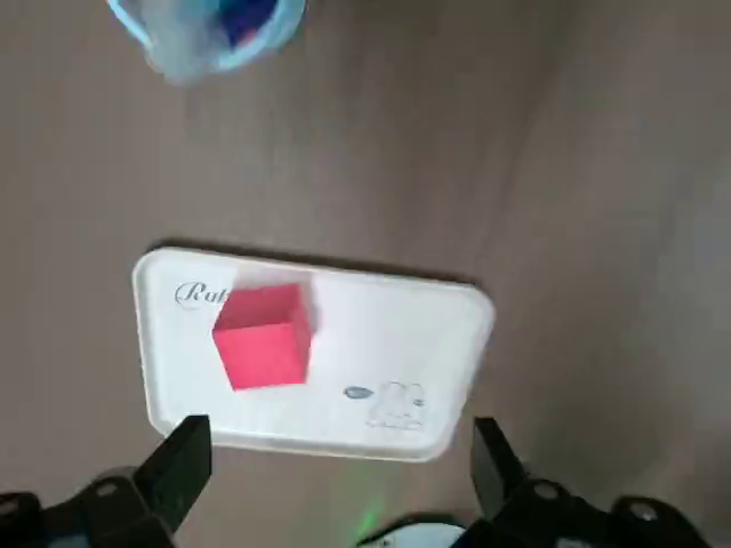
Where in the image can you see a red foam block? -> column 262, row 336
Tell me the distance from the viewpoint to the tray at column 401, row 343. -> 425 mm
